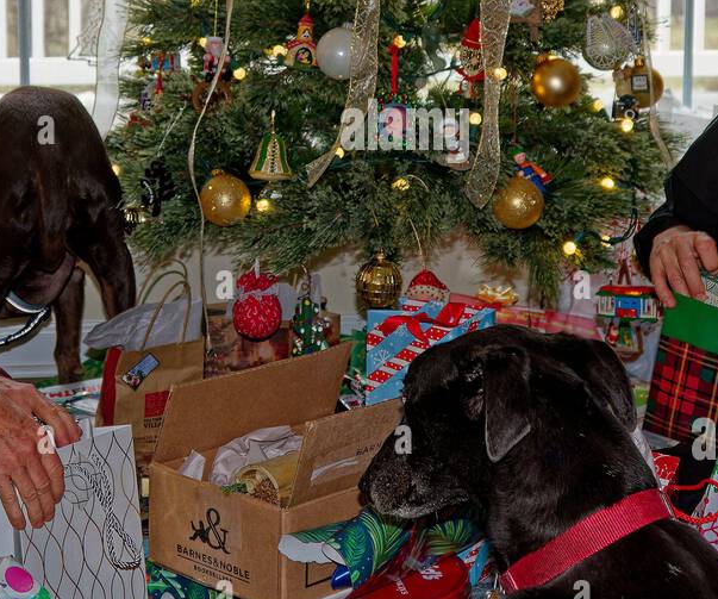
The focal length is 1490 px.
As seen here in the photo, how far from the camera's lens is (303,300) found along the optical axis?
325 centimetres

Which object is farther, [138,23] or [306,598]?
[138,23]

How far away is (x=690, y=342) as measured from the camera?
226 cm

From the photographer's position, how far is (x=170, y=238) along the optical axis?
11.0 feet

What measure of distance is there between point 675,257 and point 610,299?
45.7 inches

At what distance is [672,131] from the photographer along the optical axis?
3527mm

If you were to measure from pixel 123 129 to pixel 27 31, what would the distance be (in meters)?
0.76

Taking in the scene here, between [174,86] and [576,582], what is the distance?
2.01 metres

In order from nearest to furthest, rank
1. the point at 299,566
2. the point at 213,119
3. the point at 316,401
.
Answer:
the point at 299,566 → the point at 316,401 → the point at 213,119

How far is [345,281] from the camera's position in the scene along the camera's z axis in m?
4.04

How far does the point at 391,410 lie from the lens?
245 centimetres

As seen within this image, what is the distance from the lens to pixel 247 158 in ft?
11.0

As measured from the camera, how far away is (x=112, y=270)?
10.5 feet

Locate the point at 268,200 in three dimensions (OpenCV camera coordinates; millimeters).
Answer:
(-201, -220, 3325)

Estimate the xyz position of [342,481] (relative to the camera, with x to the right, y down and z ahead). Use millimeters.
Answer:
(-26, 284, 2374)

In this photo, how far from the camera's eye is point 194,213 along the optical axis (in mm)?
3352

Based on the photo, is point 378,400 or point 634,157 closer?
point 378,400

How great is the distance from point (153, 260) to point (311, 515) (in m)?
1.54

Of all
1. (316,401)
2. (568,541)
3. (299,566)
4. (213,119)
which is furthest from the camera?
(213,119)

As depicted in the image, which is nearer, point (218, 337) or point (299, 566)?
point (299, 566)

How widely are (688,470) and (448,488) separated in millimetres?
577

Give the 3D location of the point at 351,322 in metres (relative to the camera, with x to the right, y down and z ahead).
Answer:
(-0.02, 0.05, 3.65)

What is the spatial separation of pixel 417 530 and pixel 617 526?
0.72m
